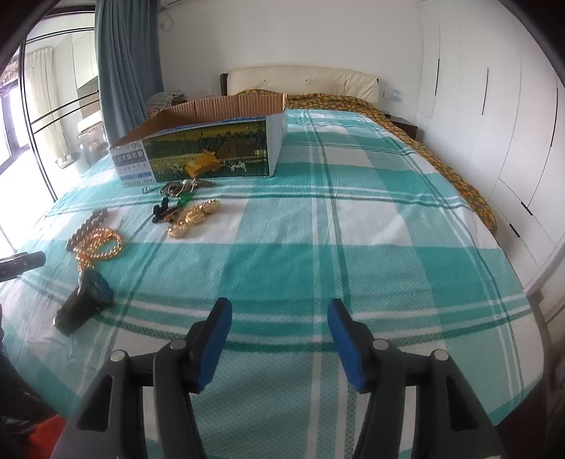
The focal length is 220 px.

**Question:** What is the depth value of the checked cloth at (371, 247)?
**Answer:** 18.8 cm

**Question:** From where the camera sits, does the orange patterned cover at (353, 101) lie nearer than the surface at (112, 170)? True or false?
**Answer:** false

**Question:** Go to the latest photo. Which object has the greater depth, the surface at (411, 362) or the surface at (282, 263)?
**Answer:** the surface at (282, 263)

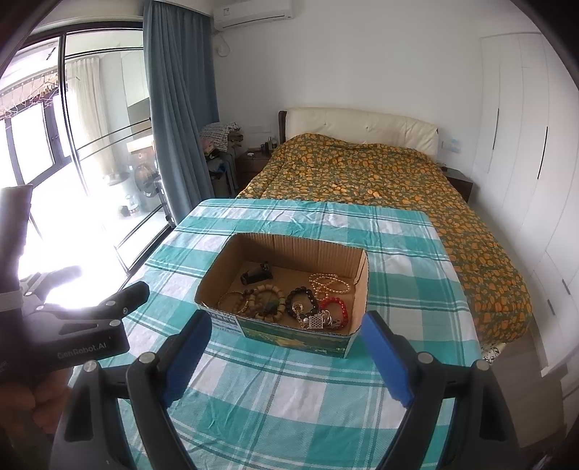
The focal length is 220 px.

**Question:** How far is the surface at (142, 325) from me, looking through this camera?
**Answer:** 41.3 cm

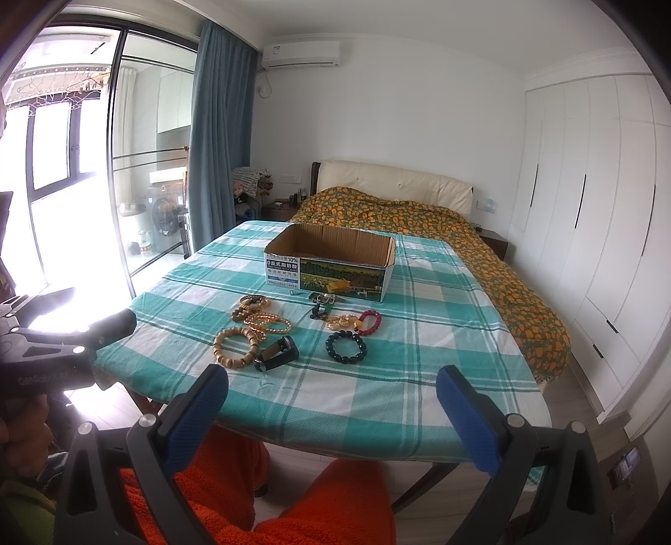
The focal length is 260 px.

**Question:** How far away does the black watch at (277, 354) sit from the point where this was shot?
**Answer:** 39.6 cm

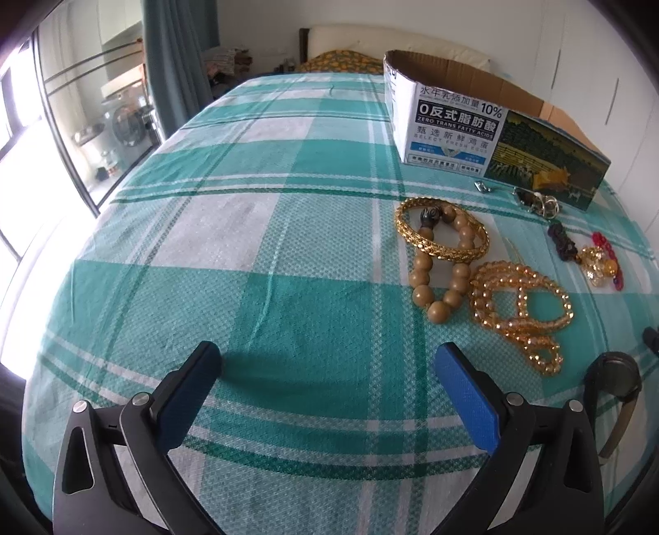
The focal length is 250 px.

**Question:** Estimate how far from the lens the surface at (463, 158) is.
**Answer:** 19.6 cm

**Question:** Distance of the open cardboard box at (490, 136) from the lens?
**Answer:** 16.9 cm

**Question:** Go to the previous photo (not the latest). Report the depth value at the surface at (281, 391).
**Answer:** 34.3 cm

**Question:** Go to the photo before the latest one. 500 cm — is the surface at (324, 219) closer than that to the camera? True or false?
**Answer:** true

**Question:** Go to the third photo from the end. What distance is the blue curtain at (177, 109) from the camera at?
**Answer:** 142.6 cm

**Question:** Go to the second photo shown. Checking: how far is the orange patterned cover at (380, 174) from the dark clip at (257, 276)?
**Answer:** 170.5 cm

